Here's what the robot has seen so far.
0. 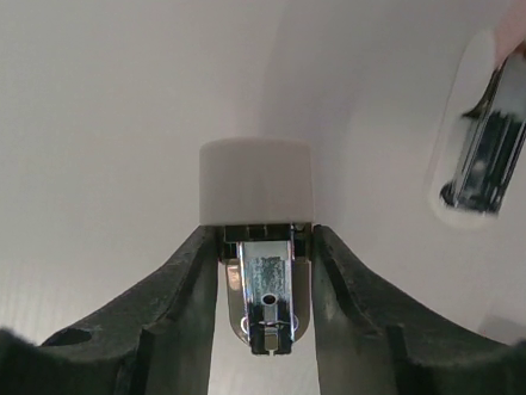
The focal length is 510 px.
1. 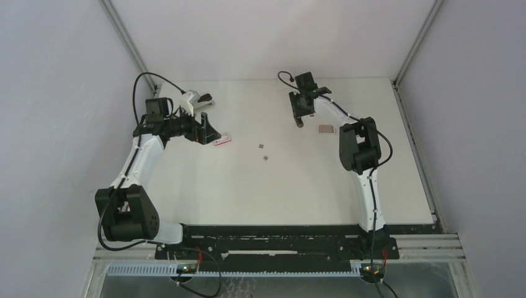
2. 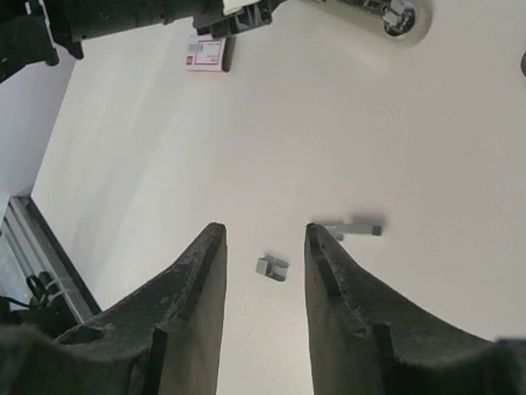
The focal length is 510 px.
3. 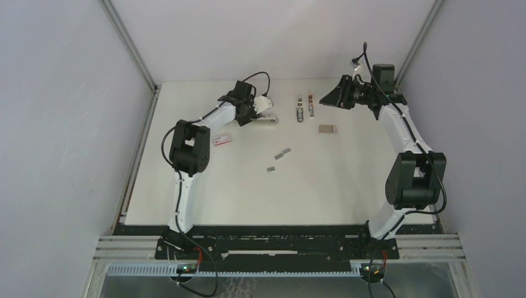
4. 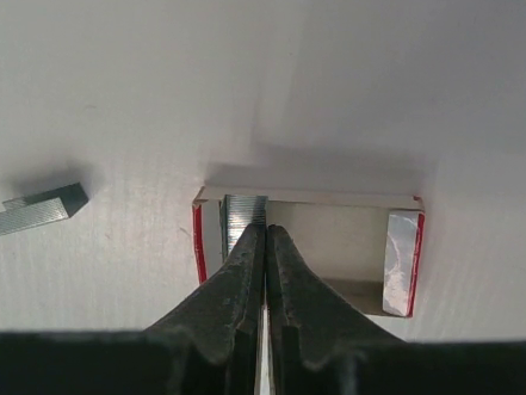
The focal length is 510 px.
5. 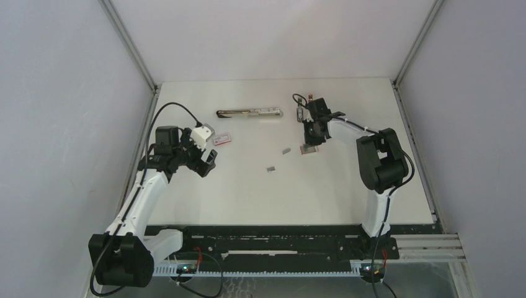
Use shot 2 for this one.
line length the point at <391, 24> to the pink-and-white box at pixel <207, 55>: 222 mm
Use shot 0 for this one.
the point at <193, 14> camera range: 173 mm
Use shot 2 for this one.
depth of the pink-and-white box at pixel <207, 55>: 547 mm
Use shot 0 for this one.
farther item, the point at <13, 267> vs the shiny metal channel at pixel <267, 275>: the point at <13, 267>
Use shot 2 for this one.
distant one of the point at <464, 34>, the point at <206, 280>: the point at <464, 34>
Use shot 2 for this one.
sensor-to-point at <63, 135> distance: 805 mm
